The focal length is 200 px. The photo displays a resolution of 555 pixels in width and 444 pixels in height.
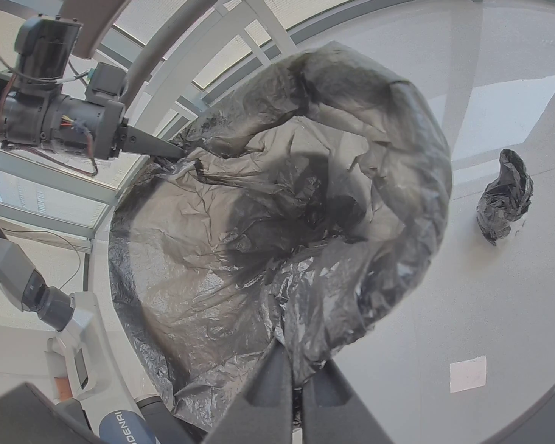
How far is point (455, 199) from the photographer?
0.31 metres

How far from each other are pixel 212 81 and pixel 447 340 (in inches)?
54.56

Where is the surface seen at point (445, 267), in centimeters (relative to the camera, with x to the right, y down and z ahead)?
(32.7, 8.8, 29.8)

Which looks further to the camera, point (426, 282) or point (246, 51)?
point (246, 51)

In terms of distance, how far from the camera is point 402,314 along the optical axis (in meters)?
0.32

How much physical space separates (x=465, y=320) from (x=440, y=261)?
13.2 cm

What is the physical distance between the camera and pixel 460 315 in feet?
0.84

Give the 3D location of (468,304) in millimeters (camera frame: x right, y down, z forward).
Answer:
(364, 156, 253)

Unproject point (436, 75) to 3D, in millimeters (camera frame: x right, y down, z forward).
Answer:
(437, -422, 368)

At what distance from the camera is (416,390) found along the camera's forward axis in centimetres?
25.6

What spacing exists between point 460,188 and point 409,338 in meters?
0.33

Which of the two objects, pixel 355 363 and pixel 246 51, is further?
pixel 246 51

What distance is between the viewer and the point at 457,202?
1.007 feet

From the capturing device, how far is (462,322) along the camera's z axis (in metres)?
0.25

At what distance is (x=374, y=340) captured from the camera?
0.34 metres

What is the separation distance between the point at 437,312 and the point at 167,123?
5.160 feet

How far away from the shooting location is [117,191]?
159.3cm

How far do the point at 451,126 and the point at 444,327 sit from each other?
1.475 feet

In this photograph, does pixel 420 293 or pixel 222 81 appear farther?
pixel 222 81

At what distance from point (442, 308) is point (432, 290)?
41 mm

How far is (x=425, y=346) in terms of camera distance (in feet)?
0.91
